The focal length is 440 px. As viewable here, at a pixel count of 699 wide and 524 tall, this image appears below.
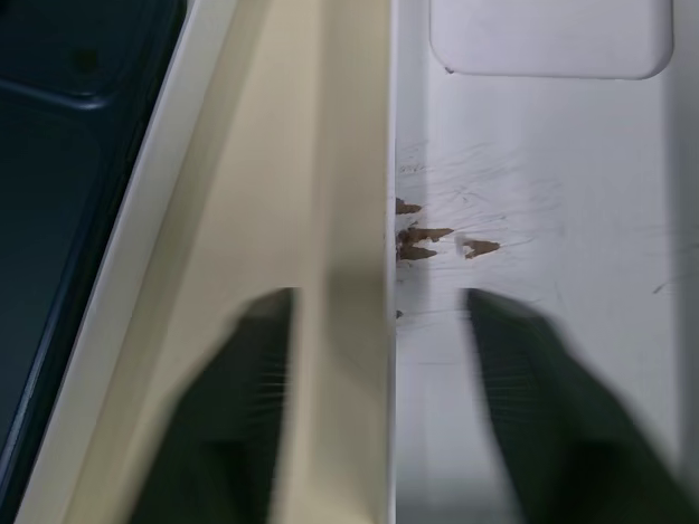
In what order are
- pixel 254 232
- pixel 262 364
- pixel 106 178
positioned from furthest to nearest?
pixel 254 232
pixel 106 178
pixel 262 364

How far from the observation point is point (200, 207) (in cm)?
13.8

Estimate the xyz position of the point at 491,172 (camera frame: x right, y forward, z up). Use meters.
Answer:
(0.046, 0.142, 0.029)

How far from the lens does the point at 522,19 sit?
0.146 metres

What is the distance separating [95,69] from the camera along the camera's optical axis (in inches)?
4.30

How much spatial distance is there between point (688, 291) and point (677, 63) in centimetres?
7.7

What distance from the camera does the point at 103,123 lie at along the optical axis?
0.108 m

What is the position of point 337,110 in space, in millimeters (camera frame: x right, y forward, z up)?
(-4, 144, 50)

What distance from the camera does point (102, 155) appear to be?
107 mm

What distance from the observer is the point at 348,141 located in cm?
14.0

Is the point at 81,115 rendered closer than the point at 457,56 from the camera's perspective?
Yes

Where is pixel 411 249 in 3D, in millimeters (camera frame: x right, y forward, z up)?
(19, 136, 4)

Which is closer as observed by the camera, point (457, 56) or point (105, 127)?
point (105, 127)

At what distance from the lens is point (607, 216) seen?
0.141 metres

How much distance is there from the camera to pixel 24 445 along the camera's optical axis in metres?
0.096

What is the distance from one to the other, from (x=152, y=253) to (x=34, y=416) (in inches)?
2.03

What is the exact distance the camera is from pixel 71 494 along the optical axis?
11.7 centimetres

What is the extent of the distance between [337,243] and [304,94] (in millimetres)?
53

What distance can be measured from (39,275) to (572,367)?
0.373 feet

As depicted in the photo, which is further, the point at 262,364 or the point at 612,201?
the point at 612,201

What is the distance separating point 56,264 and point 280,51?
0.096 m

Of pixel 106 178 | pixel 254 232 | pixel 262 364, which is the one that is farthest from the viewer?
pixel 254 232

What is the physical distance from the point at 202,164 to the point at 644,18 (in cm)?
15.6
